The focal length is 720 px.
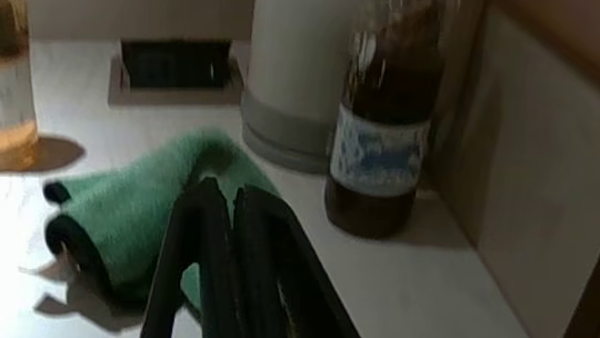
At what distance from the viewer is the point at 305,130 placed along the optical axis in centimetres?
58.4

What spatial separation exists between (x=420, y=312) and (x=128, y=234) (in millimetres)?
192

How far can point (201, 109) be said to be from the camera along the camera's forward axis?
0.69 m

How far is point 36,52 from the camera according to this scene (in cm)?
76.6

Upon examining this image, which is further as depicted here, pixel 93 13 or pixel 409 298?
pixel 93 13

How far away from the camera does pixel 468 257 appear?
0.52m

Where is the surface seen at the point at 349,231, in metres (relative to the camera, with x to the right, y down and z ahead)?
(0.033, 0.046, 0.529)

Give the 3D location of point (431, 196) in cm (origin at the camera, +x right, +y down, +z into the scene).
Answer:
(9.8, 2.2, 57.8)

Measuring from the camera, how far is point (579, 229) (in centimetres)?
41.7

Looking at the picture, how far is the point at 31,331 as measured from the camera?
0.41 meters

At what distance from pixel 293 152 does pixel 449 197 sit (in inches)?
4.94

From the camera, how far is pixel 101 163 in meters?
0.59

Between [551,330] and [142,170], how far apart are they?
0.853 feet

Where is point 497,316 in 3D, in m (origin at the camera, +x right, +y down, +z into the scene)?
(0.122, 0.094, 0.473)

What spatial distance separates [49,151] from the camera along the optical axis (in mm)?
594

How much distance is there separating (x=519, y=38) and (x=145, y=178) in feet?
0.81

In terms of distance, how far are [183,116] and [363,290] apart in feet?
0.91

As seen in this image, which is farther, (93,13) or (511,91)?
(93,13)

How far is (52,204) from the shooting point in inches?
19.15

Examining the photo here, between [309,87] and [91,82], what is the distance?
26.1cm
